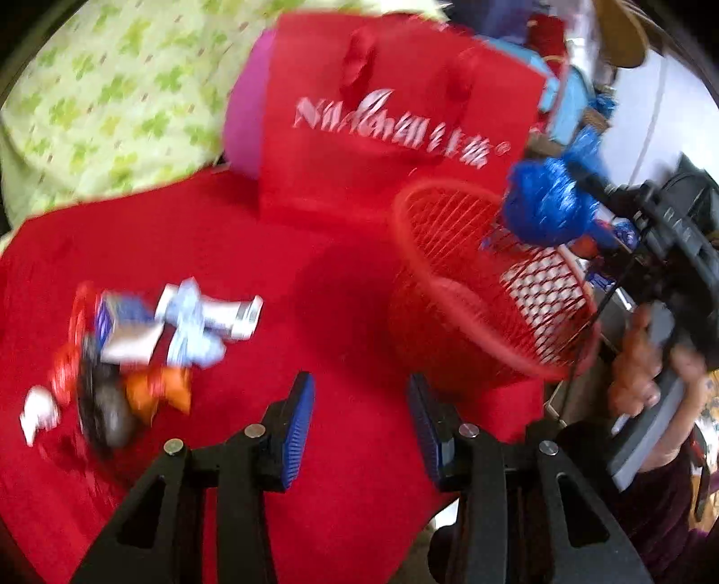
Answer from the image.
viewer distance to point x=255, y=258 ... 0.335 m.
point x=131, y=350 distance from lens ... 0.189 m.
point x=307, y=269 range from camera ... 0.334 m.
